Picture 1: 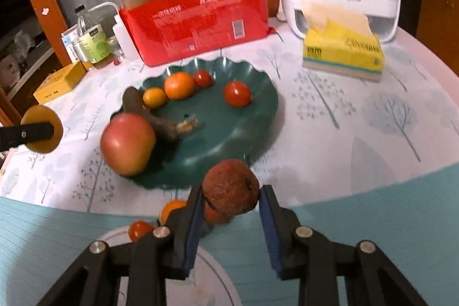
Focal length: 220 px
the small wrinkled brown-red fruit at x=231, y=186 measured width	3 centimeters.
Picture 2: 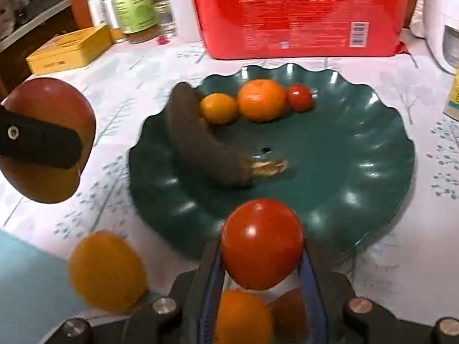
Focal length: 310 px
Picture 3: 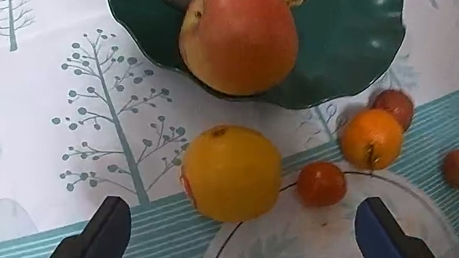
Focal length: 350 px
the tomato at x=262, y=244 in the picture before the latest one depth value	10 centimeters.
